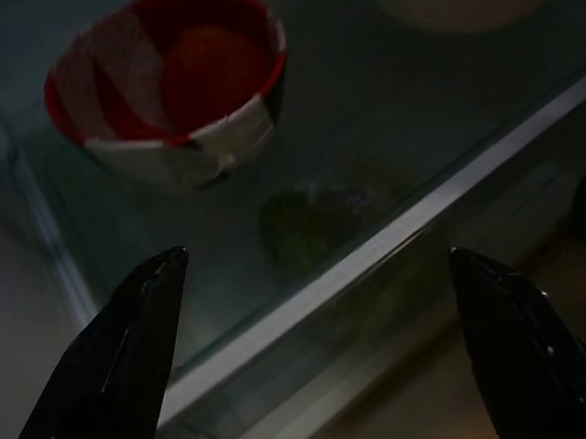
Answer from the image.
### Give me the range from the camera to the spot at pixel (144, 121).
27.8 cm

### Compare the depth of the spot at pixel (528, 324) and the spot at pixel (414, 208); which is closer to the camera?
the spot at pixel (528, 324)

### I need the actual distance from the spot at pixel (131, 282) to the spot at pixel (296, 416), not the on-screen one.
34.1 cm

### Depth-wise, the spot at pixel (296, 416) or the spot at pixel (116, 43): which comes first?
the spot at pixel (116, 43)

